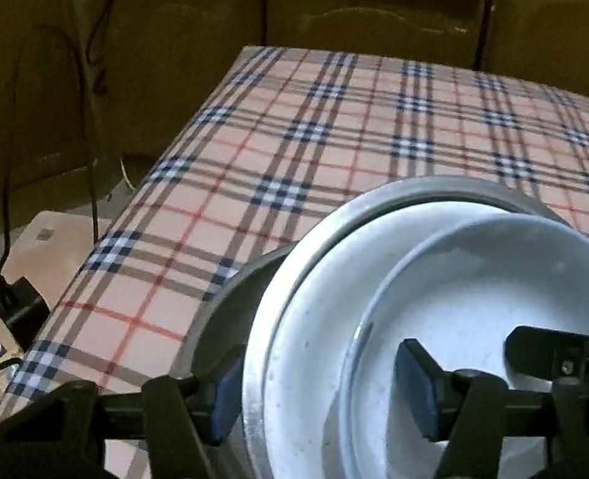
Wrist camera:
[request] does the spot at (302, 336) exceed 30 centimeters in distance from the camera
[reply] No
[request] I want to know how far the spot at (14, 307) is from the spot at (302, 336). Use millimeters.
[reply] 272 millimeters
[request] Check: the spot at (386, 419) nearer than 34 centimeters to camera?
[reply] Yes
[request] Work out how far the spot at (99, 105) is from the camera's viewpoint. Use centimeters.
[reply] 95.3 centimeters
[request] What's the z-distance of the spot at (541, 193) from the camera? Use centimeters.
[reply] 37.4 centimeters
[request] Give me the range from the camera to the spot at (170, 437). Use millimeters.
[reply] 76 millimeters
